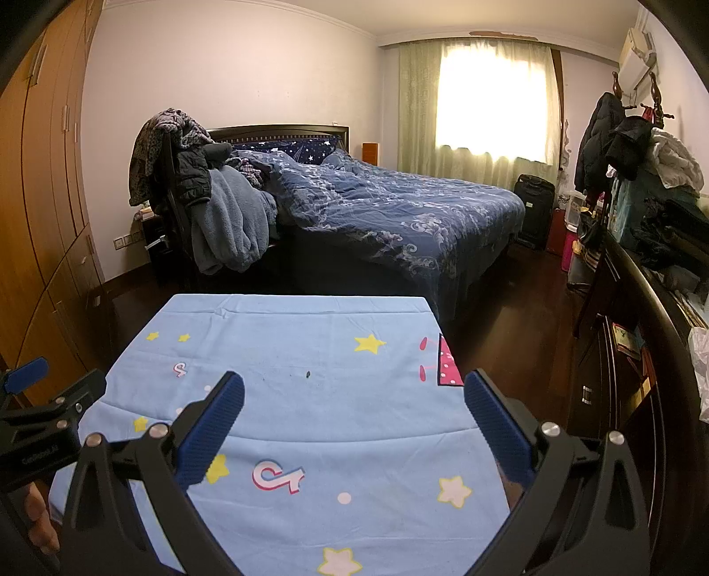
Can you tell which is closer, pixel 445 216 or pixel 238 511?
pixel 238 511

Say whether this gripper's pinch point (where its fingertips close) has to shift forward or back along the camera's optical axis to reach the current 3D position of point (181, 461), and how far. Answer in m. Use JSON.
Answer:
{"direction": "back", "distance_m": 0.074}

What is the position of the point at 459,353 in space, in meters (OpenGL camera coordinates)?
(0.457, -0.259, -1.127)

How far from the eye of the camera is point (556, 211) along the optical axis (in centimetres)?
213.1

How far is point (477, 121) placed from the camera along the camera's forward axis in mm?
2515

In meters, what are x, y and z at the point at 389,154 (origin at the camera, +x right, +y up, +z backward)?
(0.457, 1.940, -3.419)

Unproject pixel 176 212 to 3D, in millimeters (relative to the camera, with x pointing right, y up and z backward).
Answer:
(-602, 275, -737)

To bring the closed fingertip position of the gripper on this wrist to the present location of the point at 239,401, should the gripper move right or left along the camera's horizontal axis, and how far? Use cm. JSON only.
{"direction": "left", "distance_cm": 5.1}

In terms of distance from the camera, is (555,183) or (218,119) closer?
(218,119)

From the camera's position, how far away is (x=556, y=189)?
7.242ft

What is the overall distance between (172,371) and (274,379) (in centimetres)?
17.5

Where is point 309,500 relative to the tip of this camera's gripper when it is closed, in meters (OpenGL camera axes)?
(-0.047, -0.166, -0.081)

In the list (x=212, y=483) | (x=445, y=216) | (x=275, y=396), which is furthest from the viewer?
(x=445, y=216)

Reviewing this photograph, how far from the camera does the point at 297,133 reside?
2373 mm

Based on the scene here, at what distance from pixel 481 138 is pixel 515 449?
11.349ft

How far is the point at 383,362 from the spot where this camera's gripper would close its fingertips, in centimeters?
27.4

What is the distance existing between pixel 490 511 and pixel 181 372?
44.9 centimetres

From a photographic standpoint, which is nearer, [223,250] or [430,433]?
[430,433]

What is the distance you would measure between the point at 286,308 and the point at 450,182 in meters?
1.91

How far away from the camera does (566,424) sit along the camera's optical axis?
0.72 m

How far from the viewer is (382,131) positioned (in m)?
3.31

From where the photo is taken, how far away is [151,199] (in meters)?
0.84

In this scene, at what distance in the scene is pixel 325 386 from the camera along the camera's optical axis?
0.35 meters

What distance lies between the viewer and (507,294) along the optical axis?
5.250 ft

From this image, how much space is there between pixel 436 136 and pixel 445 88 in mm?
684

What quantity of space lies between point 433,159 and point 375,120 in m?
0.96

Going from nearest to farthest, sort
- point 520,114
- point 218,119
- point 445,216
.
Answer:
point 445,216, point 218,119, point 520,114
